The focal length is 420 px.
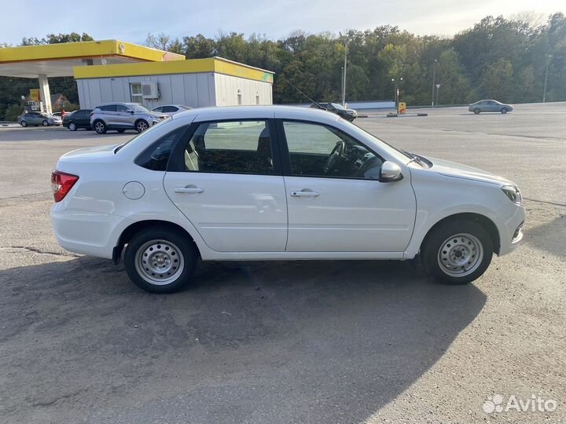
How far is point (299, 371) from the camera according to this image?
304cm

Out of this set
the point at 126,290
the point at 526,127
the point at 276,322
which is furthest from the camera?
the point at 526,127

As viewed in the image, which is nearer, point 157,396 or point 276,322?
point 157,396

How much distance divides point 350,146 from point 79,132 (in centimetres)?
2870

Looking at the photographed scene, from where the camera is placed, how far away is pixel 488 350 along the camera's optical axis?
3.28m

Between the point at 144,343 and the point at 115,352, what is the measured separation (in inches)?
8.8

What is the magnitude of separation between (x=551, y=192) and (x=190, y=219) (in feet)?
24.9

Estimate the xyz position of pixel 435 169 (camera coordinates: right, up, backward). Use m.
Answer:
(1.53, 0.42, -4.24)

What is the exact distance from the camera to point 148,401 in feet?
9.05

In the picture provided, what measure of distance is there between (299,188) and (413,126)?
26.5m

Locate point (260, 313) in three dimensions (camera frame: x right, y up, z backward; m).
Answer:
(-0.21, -0.93, -3.89)

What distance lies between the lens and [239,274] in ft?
15.6

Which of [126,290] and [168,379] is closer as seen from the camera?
[168,379]

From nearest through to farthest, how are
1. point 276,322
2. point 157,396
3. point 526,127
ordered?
1. point 157,396
2. point 276,322
3. point 526,127

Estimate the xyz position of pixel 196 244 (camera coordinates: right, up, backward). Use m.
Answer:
(-0.86, -0.32, -4.20)

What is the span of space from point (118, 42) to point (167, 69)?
400cm

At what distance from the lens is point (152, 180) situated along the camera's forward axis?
157 inches

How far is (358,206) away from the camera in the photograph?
402 cm

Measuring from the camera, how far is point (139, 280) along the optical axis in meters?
4.23

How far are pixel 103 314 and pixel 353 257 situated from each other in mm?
2423

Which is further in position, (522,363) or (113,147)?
(113,147)

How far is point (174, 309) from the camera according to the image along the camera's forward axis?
398cm

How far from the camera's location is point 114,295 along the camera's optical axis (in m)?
4.28
